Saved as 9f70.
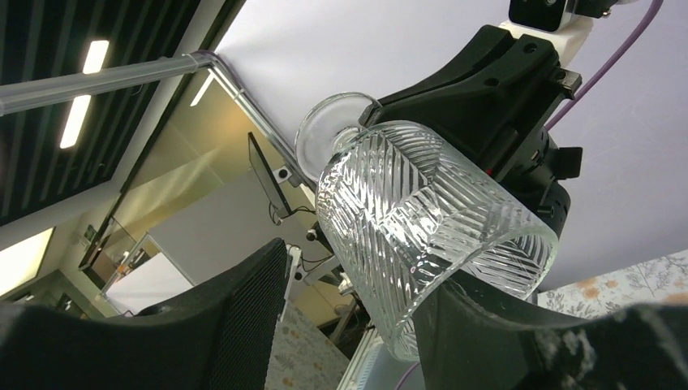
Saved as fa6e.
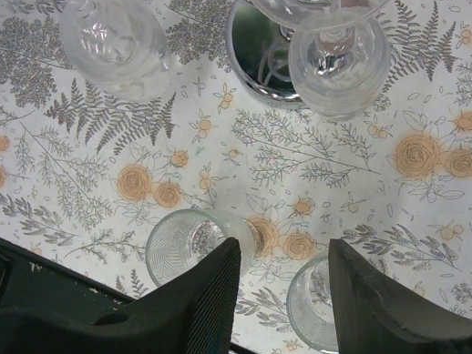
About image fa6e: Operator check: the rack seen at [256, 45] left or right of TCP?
Left.

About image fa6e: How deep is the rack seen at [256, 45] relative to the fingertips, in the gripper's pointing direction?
Approx. 28.6 cm.

